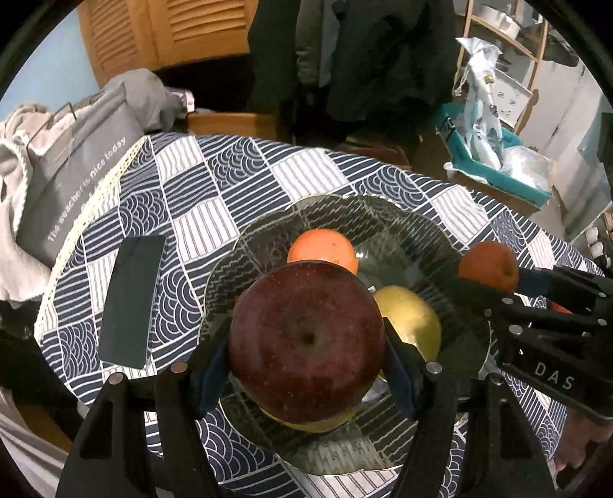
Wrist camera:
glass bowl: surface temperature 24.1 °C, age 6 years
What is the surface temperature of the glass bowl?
24.1 °C
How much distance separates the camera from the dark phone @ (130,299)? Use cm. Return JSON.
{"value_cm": 20.3}
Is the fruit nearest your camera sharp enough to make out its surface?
Yes, it is clear enough to see its speckled skin.
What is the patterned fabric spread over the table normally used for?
It is a tablecloth, used to cover and protect a table.
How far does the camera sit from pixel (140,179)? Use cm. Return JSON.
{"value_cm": 27.7}
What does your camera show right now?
My gripper is holding a dark red, apple-like fruit above a glass bowl of fruit on a table with a blue and white patterned cloth, with clothes and a chair in the background.
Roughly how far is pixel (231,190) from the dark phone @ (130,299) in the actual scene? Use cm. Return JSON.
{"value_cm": 17.9}
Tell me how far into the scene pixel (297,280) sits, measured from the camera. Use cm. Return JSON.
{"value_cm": 8.8}
